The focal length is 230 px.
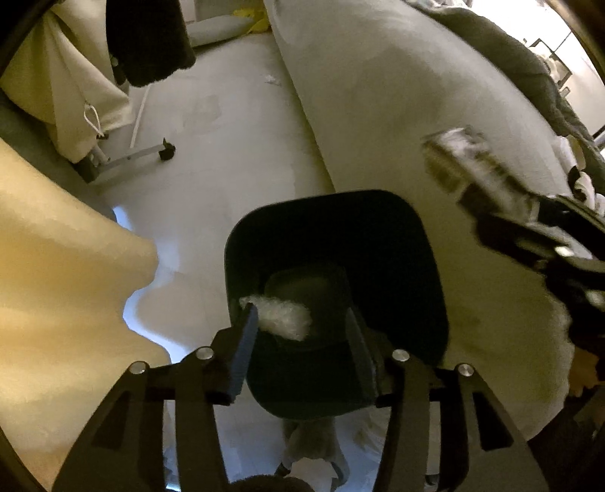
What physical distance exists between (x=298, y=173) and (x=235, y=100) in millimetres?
357

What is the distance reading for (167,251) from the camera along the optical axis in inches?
18.41

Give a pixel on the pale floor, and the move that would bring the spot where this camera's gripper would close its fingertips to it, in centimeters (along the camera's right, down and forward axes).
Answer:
(227,151), offset (-19.5, -29.7, 42.5)

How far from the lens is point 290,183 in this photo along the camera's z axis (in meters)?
0.55

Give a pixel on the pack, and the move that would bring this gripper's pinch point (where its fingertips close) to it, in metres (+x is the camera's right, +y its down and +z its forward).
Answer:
(465, 162), offset (0.079, -0.077, -0.045)

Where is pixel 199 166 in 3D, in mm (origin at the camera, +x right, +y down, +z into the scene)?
(-262, -218, 533)

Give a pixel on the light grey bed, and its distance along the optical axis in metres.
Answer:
(416, 113), 0.206 metres

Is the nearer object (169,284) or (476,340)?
(476,340)

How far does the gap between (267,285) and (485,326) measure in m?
0.37

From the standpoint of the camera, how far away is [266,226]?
239 mm

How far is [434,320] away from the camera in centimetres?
22.5

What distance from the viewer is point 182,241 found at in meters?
0.48

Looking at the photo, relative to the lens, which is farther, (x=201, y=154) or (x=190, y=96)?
(x=190, y=96)

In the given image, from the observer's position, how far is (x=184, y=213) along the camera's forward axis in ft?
1.63

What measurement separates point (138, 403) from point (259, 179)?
1.795 feet

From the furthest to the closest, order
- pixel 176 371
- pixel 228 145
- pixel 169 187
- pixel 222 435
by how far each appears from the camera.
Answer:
1. pixel 228 145
2. pixel 169 187
3. pixel 222 435
4. pixel 176 371

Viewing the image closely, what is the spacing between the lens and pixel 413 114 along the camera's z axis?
20.9 centimetres

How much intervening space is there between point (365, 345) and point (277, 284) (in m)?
0.37

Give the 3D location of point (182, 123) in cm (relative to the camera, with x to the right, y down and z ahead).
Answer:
(-36.2, -39.0, 56.7)

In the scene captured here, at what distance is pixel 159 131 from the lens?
0.55 meters
